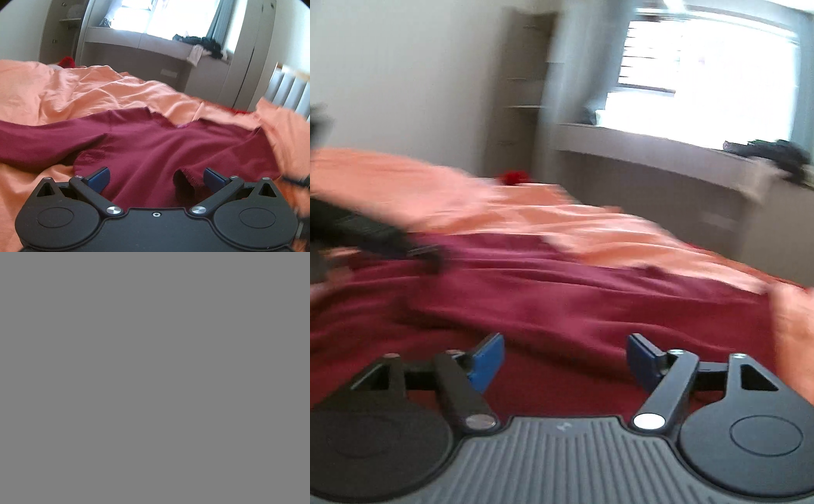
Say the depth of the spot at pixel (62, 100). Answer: 37.6cm
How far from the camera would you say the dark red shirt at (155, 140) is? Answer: 28.5cm
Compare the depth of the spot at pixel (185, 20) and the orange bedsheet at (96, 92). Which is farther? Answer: The spot at pixel (185, 20)
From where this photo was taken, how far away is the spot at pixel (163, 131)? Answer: 33.4cm
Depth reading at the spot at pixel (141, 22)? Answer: 179.8cm
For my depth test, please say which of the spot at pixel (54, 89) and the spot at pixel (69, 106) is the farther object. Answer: The spot at pixel (54, 89)
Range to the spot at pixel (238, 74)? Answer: 159.0cm
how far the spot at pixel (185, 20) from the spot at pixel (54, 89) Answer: 237.0cm
